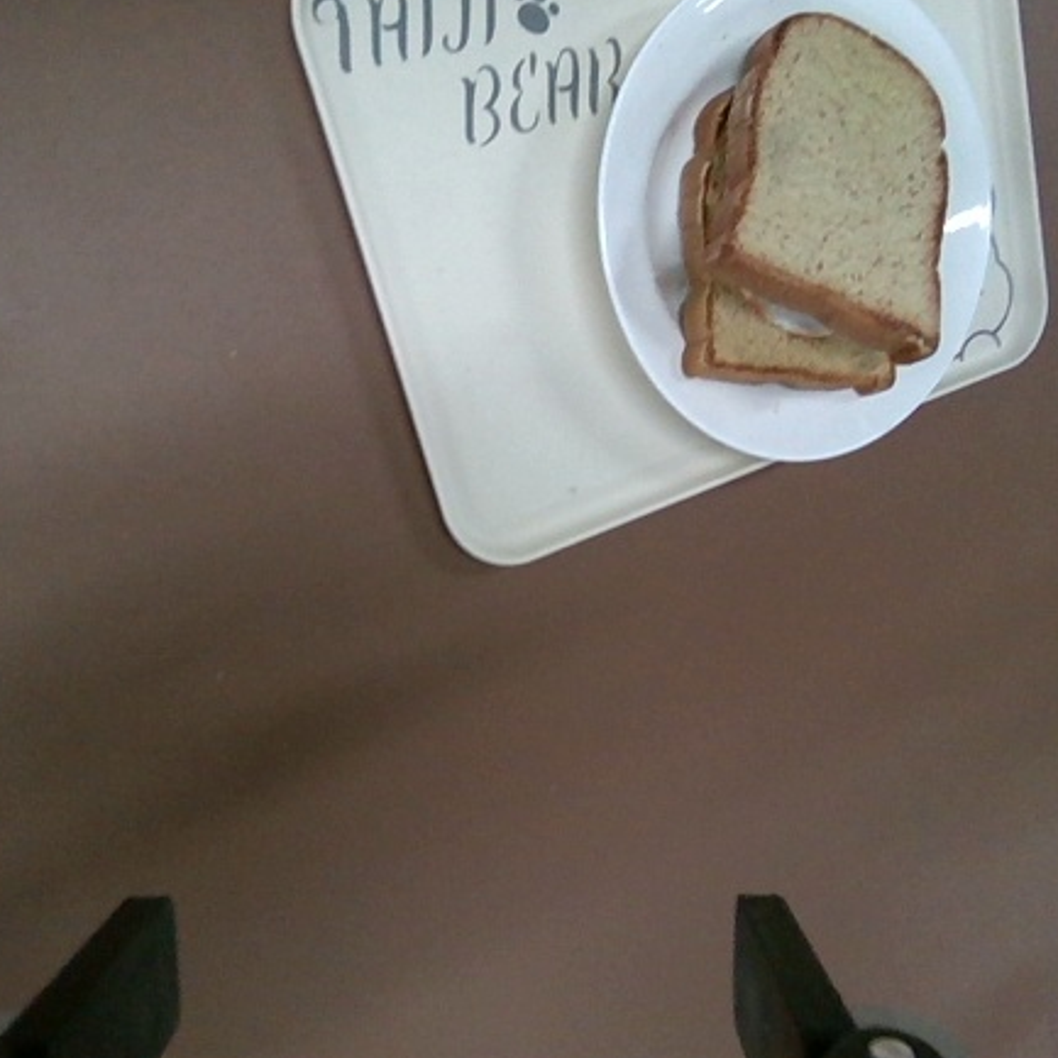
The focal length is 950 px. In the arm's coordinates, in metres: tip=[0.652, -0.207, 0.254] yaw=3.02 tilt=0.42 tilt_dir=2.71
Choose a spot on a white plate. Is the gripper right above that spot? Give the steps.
White plate: at (692, 57)
Going straight down, the gripper lands at: (252, 590)
Offset right in the picture ≈ 0.201 m
Offset up in the picture ≈ 0.221 m
Picture right, in the arm's axes = (cos(yaw), sin(yaw)) = (cos(3.02), sin(3.02)) = (-0.993, 0.121)
Picture up, in the arm's axes = (-sin(yaw), cos(yaw)) = (-0.121, -0.993)
Move = offset right × picture right + offset up × picture up = 0.201 × (-0.993, 0.121) + 0.221 × (-0.121, -0.993) = (-0.226, -0.195) m
Target = tip + move = (0.652, -0.207) + (-0.226, -0.195) = (0.426, -0.402) m
Length of the move = √((-0.226)² + (-0.195)²) = 0.298 m
Lined up (within 0.02 m)? 0.298 ≥ 0.02, so no
